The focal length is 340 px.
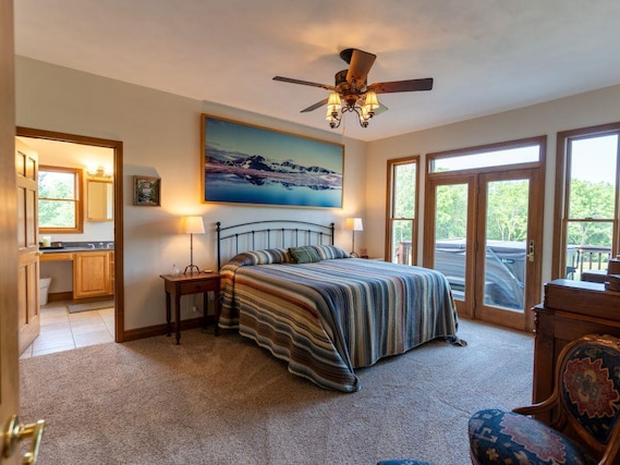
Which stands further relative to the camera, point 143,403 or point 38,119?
point 38,119

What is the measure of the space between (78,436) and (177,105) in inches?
132

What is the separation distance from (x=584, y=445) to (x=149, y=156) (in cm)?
427

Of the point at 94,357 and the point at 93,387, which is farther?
the point at 94,357

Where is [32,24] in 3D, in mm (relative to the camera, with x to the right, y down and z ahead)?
(-2080, -1562, 2616)

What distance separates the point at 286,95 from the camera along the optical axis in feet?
12.7

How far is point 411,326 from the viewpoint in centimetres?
342

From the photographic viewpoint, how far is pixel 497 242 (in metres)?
4.35

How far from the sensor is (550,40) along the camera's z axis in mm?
2535

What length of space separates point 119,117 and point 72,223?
3141mm

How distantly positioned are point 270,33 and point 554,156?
11.2ft

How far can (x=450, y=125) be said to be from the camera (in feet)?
15.6

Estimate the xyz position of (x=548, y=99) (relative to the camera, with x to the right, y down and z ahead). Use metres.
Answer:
(2.77, -1.54, 3.77)

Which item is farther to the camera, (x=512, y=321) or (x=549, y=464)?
(x=512, y=321)

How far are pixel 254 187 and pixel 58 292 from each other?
379cm

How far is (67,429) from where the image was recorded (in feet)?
7.29

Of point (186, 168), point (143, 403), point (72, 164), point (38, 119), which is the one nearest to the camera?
point (143, 403)

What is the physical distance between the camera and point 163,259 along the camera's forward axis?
4033 millimetres

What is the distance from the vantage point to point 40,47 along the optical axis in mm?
2978

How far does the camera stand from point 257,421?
7.45ft

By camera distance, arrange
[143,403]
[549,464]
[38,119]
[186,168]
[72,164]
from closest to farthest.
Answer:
[549,464] → [143,403] → [38,119] → [186,168] → [72,164]

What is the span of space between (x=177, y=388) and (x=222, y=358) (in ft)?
1.97

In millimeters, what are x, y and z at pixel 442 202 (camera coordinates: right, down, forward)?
(1993, -455, 4935)
